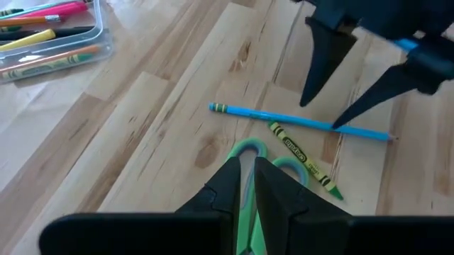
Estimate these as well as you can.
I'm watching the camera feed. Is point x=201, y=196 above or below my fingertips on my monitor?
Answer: Below.
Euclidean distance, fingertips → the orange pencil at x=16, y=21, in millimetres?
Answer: 346 mm.
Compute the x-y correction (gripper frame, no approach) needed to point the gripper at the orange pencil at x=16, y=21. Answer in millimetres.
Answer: 266 mm left; 84 mm up.
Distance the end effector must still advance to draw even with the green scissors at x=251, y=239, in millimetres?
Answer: 43 mm.
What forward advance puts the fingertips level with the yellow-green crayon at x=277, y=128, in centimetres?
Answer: 11 cm.
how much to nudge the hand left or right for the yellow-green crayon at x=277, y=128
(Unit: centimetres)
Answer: 4 cm right.
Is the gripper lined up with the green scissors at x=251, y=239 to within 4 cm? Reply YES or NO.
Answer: NO.
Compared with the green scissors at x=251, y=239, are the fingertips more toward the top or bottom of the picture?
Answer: Top.
